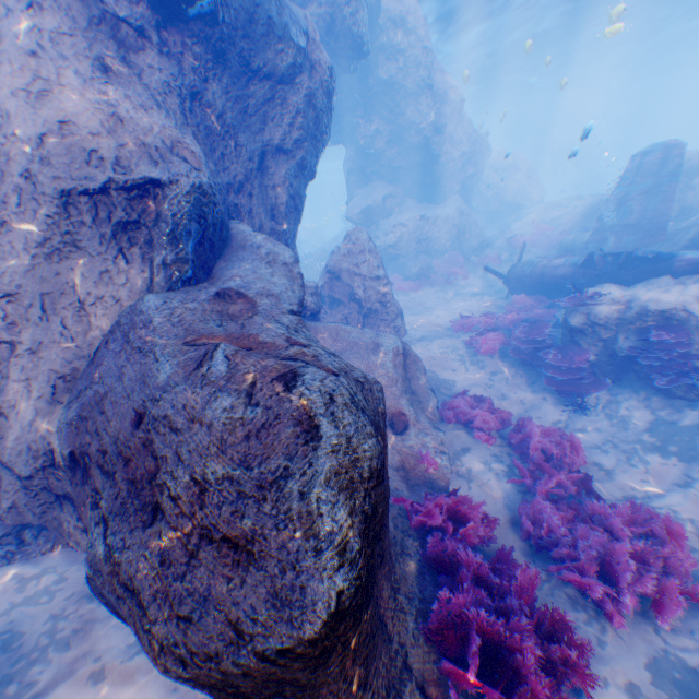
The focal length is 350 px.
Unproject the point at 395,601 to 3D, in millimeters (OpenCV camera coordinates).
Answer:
(411, 2227, 3092)

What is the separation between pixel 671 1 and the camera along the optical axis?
24.1 metres

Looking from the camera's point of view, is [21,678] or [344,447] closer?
[344,447]

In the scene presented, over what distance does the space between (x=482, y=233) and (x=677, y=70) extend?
180 feet

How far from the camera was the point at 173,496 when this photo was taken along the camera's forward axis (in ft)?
8.38

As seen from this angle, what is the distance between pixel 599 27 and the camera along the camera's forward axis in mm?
25781

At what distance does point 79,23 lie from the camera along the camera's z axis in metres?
5.05

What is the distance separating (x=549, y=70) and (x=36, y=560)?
47.6 meters

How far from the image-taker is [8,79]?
454cm

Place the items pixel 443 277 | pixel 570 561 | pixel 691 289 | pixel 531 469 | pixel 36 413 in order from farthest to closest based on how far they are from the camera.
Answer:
1. pixel 443 277
2. pixel 691 289
3. pixel 531 469
4. pixel 570 561
5. pixel 36 413

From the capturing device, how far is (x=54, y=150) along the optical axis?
4.38m

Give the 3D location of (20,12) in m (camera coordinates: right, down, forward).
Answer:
(-4.51, -4.61, 4.79)

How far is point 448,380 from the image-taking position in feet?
33.7

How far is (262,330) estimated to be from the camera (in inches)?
160

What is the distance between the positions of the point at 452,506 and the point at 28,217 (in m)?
6.57

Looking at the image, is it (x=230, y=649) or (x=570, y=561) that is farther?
(x=570, y=561)

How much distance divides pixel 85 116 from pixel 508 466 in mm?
8657

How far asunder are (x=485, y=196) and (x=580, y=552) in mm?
27859

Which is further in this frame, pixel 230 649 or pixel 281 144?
pixel 281 144

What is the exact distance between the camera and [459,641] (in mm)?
3098

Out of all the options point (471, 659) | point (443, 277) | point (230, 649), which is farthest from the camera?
point (443, 277)

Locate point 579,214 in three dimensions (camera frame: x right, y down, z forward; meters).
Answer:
(12.39, -7.27, 18.83)

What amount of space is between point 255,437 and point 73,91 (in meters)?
5.48
